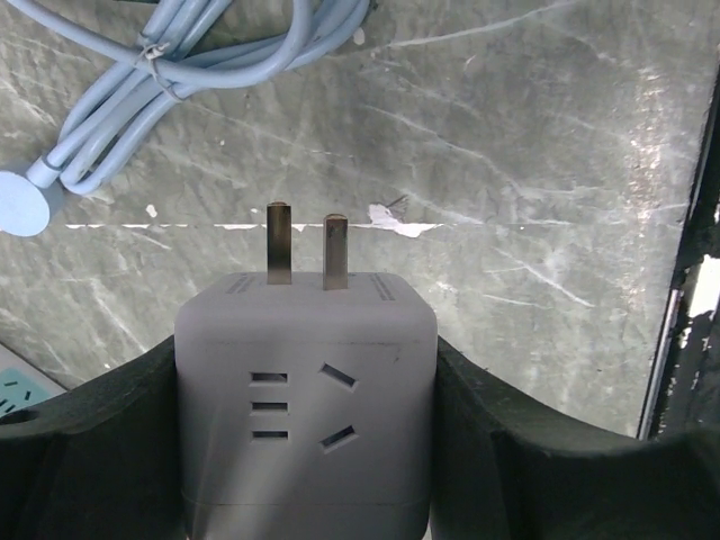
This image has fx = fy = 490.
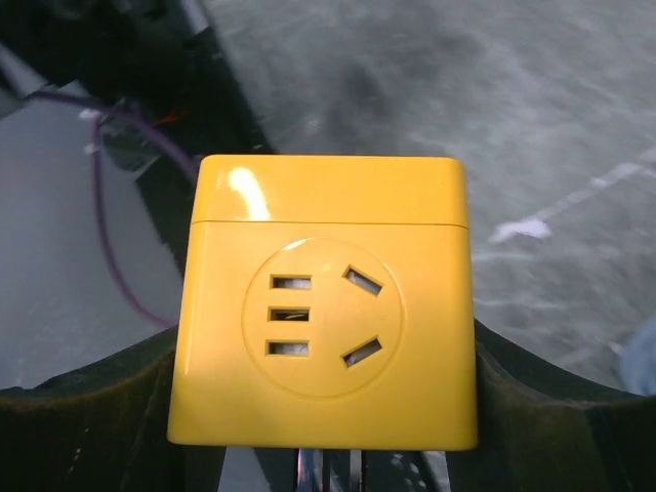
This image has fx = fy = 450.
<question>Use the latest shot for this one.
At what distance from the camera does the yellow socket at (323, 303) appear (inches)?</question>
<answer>3.5 in</answer>
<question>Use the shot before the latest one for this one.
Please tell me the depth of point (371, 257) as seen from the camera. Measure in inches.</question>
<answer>9.6 in</answer>
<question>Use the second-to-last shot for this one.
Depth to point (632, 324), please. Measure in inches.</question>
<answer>9.1 in</answer>
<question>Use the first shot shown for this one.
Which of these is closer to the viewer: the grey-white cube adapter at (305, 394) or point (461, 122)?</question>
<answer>The grey-white cube adapter at (305, 394)</answer>
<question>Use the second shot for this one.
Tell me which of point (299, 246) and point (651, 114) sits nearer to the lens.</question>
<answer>Point (299, 246)</answer>
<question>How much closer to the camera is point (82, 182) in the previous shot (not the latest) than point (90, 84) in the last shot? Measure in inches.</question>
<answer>2.5 in</answer>
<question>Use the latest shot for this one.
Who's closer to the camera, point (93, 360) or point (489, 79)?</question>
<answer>Point (489, 79)</answer>
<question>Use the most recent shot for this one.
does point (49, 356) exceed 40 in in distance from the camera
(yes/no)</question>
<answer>No</answer>
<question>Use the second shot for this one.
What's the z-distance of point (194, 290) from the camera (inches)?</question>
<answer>3.6 in</answer>
